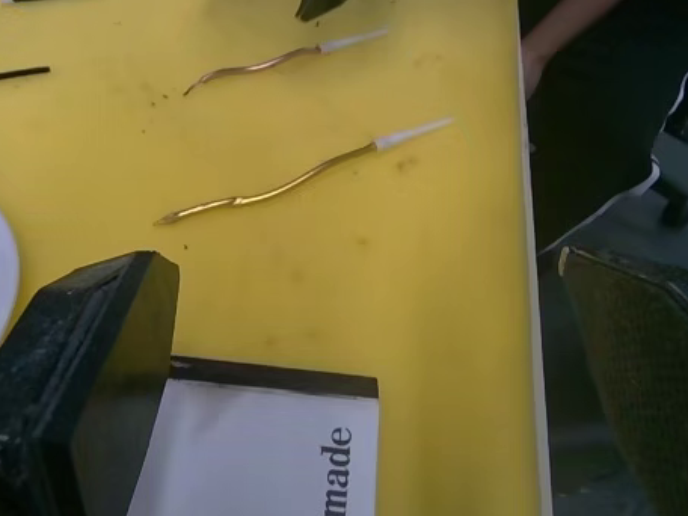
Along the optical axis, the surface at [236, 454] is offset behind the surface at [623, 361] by 7.8 centimetres.
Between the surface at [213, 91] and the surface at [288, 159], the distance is 5.8 centimetres.
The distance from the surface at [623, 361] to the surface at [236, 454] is 11.1 centimetres.
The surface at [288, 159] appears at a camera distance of 24.4 centimetres.
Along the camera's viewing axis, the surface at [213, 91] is 27.0 centimetres out.
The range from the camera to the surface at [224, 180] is 23.4 centimetres.
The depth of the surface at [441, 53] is 30.0 centimetres.
